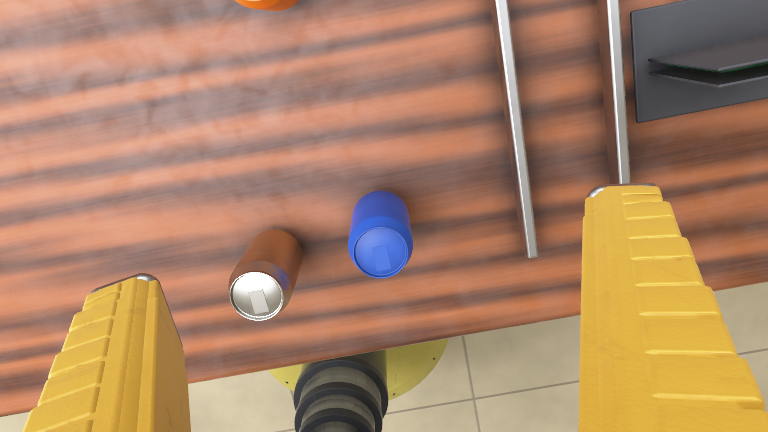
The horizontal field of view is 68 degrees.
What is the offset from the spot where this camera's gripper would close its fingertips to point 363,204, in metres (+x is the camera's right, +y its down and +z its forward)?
(-0.018, -0.028, 0.396)

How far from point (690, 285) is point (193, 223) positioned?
1.890ft

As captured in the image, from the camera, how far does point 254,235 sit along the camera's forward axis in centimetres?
61.9

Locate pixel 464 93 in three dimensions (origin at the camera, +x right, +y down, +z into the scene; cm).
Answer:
(8.1, -12.3, 57.2)

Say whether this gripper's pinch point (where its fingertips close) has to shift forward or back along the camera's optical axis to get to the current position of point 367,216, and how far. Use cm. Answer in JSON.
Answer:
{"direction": "forward", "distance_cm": 35.2}

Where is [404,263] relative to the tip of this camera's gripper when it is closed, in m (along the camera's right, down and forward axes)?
(0.021, 0.026, 0.344)

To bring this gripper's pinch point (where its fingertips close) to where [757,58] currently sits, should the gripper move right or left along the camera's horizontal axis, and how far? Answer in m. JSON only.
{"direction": "right", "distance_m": 0.294}

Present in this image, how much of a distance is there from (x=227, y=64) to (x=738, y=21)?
0.497 meters

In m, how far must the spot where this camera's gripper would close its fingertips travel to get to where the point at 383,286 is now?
0.476

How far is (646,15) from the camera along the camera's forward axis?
1.786 feet

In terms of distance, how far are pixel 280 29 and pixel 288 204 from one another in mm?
178

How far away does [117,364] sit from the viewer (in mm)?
115

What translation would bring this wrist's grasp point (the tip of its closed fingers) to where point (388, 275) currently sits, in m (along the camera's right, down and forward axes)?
(0.006, 0.037, 0.349)

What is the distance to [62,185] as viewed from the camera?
60.0 cm

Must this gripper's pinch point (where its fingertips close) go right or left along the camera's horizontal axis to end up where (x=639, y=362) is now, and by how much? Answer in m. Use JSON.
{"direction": "right", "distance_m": 0.040}

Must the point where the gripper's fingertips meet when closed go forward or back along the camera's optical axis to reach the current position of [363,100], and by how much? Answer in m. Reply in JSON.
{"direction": "forward", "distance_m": 0.406}

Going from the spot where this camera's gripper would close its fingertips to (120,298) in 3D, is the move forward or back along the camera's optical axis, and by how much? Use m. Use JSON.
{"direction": "back", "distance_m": 0.020}

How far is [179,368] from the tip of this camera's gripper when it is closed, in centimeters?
5.9

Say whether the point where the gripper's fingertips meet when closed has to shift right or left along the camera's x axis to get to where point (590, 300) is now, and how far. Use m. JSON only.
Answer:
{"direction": "right", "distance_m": 0.041}

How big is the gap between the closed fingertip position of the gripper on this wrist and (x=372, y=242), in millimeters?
341
